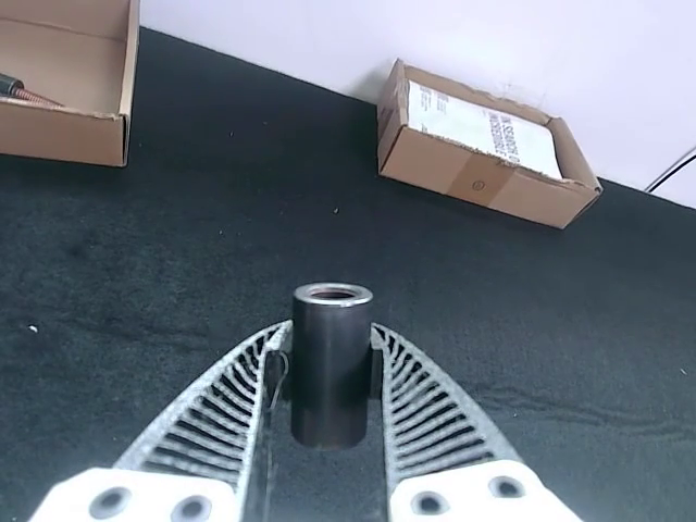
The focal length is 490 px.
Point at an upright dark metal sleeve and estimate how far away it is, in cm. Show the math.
Location: (332, 375)
Opposite edges: (330, 283), (330, 448)
Apparent span = 448 - 283 = 165 px
Real span ≈ 4.1 cm
Depth = focal length * real span / apparent span = 490 * 4.1 / 165 = 12.2 cm
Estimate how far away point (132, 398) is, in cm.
24.0
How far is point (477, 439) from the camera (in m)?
0.090
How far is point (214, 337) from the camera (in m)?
0.275
